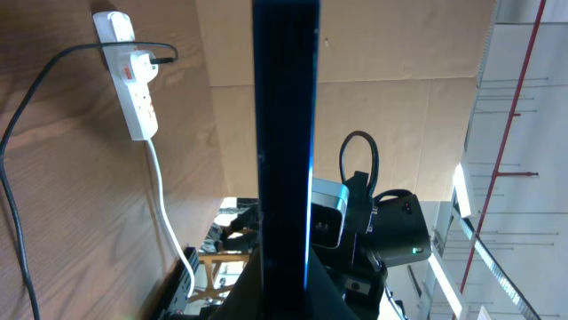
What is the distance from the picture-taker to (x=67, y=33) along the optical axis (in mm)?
377

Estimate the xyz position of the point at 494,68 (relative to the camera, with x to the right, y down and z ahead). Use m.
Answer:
(2.002, -0.885, 2.736)

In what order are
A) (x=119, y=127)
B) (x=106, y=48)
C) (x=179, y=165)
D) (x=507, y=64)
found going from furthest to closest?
(x=507, y=64) > (x=179, y=165) > (x=119, y=127) > (x=106, y=48)

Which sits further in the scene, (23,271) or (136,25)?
(136,25)

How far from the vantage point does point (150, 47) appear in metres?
0.574

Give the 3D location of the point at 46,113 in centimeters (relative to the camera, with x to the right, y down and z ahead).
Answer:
(-29.1, -5.7, 34.6)

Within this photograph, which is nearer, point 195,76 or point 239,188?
point 195,76

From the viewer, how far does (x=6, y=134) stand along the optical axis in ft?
0.982

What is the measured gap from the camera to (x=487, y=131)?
299.7cm

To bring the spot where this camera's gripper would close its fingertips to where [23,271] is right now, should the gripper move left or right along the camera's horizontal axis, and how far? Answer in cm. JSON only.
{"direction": "left", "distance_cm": 28.8}

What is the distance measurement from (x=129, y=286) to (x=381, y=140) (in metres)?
0.758

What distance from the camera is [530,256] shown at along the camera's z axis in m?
3.353

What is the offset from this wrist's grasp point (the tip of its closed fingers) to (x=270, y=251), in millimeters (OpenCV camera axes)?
(-3, -13, -31)

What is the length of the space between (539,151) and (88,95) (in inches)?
152.25

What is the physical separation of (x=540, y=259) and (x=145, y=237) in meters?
4.387

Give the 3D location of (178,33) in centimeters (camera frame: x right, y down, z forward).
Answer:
(-26.2, -31.0, 70.1)

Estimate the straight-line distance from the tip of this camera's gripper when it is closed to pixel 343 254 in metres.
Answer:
0.152

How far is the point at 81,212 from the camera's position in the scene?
15.53 inches

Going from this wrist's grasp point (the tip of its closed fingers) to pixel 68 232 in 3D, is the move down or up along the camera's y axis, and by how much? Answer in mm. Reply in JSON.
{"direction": "down", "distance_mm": 61}

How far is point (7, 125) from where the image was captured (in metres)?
0.302

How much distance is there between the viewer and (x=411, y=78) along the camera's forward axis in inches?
31.97

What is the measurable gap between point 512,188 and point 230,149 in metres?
3.444

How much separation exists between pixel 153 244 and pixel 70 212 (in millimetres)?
219

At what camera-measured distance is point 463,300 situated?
134.58 inches

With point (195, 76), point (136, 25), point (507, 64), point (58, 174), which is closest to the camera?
point (58, 174)

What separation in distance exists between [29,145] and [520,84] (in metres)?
3.607

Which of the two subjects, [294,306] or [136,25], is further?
[136,25]
